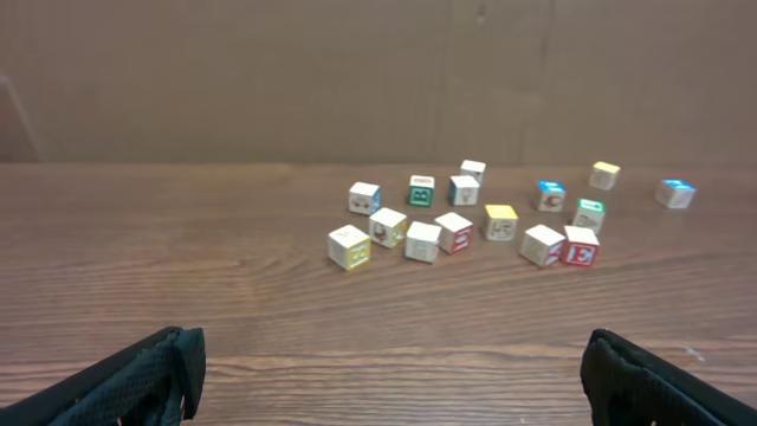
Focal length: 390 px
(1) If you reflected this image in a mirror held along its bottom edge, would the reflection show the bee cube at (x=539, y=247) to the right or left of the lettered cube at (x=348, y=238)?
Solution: Right
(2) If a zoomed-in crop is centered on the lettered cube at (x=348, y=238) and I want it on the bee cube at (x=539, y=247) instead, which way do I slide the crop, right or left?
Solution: Right
